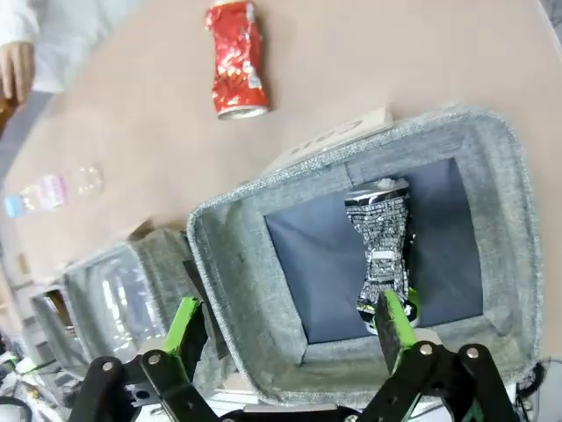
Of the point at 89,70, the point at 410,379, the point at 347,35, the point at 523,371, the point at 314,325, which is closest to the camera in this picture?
the point at 410,379

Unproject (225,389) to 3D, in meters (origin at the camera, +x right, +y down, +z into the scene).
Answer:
(-0.089, 0.276, 0.453)

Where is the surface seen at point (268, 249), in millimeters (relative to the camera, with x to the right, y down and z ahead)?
(-14, 35, 343)

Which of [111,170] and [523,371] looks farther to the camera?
[111,170]

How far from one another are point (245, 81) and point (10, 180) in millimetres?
860

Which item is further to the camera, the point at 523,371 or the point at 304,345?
the point at 304,345

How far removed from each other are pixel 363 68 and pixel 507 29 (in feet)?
0.492

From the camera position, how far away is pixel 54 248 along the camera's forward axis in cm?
60.7

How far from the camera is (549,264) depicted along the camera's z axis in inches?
9.01

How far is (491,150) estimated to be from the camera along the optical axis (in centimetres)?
19.3

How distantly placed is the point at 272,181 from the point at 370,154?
9.8cm

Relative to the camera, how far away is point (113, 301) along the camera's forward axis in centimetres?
50.8

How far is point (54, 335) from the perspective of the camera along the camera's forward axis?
0.628m

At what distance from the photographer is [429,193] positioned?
264 mm

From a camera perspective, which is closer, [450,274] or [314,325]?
[450,274]

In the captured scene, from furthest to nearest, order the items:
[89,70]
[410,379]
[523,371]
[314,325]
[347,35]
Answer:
[89,70], [314,325], [347,35], [523,371], [410,379]

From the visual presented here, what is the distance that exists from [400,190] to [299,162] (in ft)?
0.278

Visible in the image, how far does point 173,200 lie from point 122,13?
1.012 ft

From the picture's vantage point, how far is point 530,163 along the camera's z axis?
22.2cm

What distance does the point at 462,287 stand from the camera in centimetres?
26.8

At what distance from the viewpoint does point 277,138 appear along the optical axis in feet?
1.058

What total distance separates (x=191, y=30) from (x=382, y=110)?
253mm

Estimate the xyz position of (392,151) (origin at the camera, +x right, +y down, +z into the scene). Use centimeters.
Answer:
(9.9, -5.8, 26.8)
